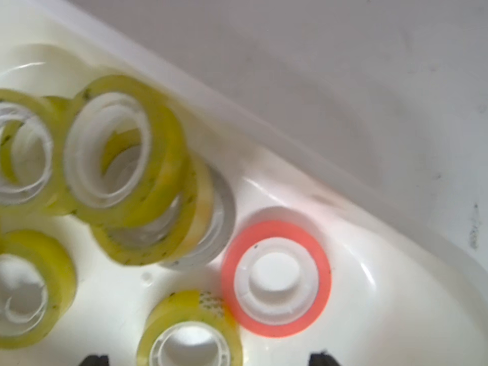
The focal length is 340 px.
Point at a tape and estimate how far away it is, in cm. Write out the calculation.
Location: (189, 350)
Edge pixels: (137, 351), (242, 351)
Apparent size = 242 − 137 = 105 px
True size ≈ 4.9 cm
Depth = focal length × true size ÷ apparent size = 340 × 4.9 ÷ 105 = 15.9 cm
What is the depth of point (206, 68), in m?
0.163
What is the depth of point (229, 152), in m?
0.166
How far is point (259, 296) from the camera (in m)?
0.172
